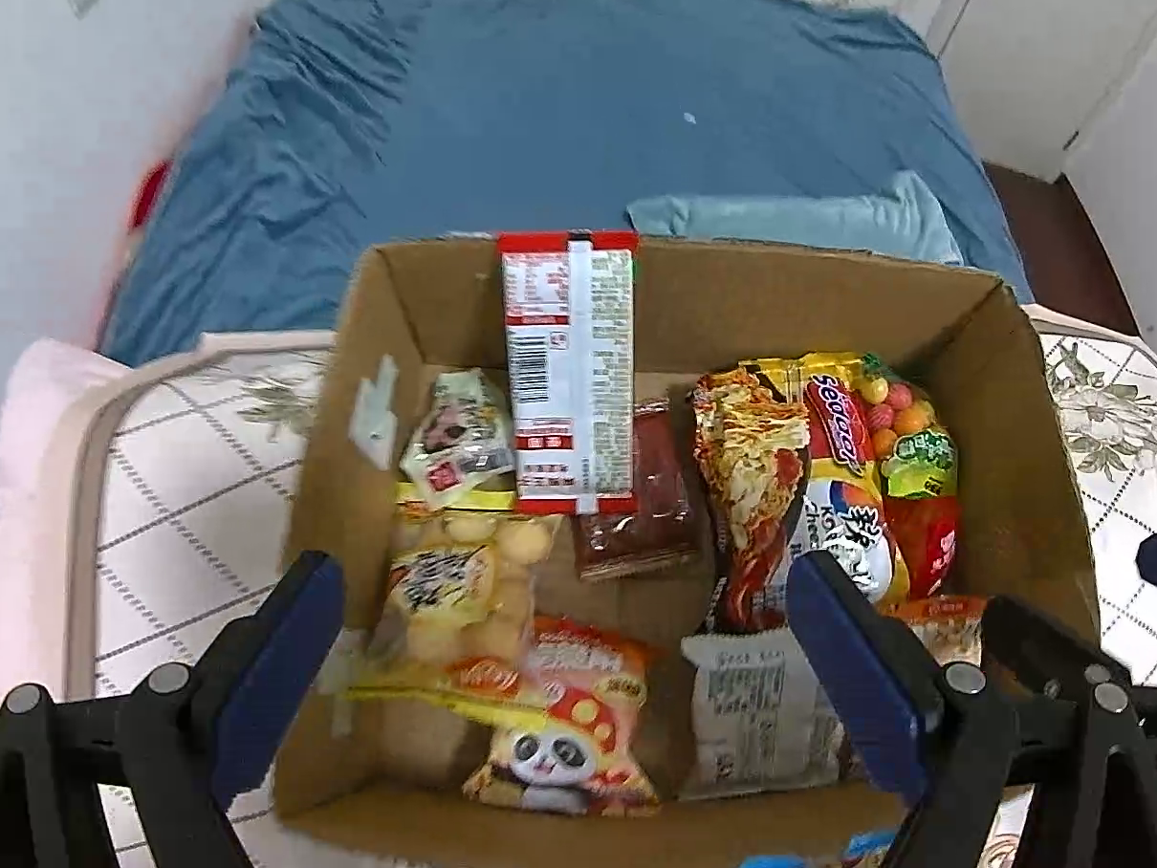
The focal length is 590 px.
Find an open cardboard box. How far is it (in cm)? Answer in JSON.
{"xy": [1028, 427], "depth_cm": 22.9}
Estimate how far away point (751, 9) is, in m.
1.067
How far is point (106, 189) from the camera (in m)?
0.651
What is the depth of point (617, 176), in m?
0.851
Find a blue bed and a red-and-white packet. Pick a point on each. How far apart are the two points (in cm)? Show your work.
Blue bed: pixel (578, 121), depth ≈ 89.7 cm
Red-and-white packet: pixel (571, 370), depth ≈ 27.0 cm
Difference across the image ≈ 42.3 cm
Depth difference = 89.7 − 27.0 = 62.7 cm
Total distance = √(difference across the image² + depth difference²) = √(42.3² + 62.7²) = 75.6 cm
